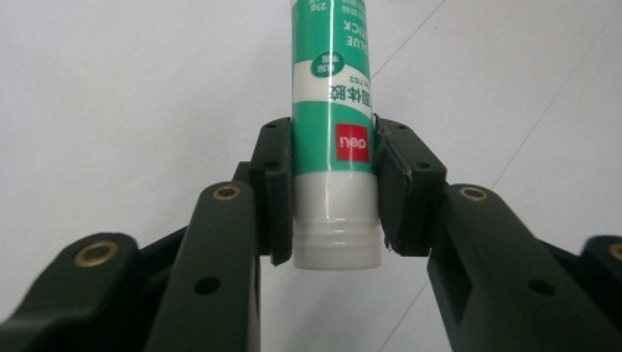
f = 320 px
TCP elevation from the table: 7 cm
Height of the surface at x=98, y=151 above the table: 0 cm
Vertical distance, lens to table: 17 cm
